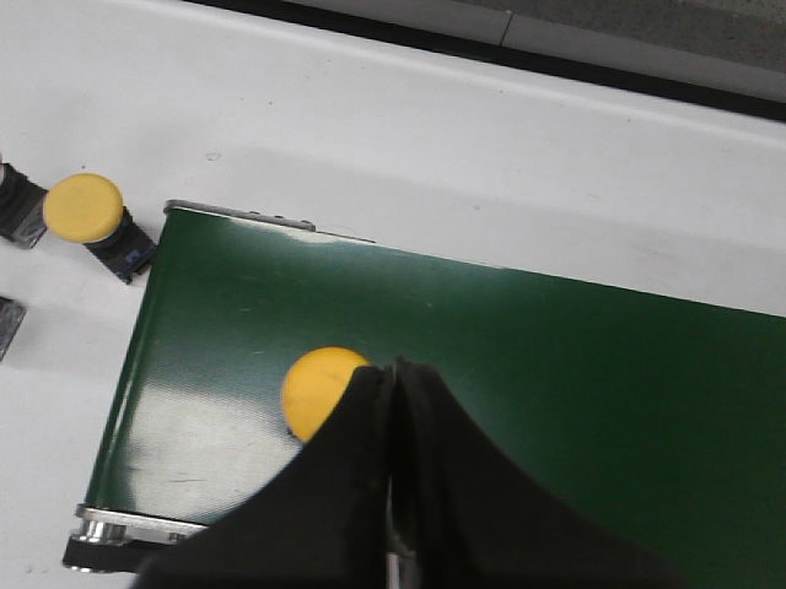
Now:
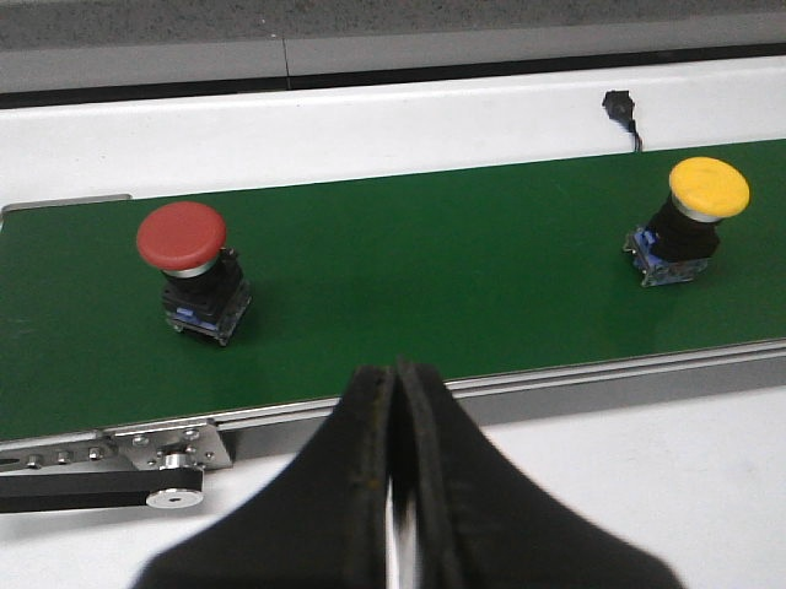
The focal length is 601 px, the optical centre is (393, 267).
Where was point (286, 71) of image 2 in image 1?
[500, 41]
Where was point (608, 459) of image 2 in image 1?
out of view
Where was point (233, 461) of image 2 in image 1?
hidden
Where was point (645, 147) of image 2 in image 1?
out of view
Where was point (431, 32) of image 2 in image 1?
[702, 55]
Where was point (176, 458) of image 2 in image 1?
hidden
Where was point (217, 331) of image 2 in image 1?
hidden
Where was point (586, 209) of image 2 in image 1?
out of view
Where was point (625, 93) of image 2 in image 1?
out of view
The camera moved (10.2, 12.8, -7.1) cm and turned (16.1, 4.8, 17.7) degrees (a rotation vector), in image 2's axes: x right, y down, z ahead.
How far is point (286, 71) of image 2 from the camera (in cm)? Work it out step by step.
In image 1: (500, 41)
Lens distortion: small
Without the rotation = (500, 41) rotated by (-16.1, -4.8, -17.7) degrees = (401, 206)
Shift in y = 206 - 71 = 135 px
Pixels from centre = 206 - 267 = -61 px
Depth = (focal length * move down - pixels from centre * move ahead) / shift = (601 * 12.8 - (-61) * (-7.1)) / 135 = (7692.8 - 433.1) / 135 = 7259.7 / 135 = 53.8 cm
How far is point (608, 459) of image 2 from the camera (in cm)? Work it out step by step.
In image 1: out of view, so can't triangulate
Estimated depth ≈ 36.4 cm
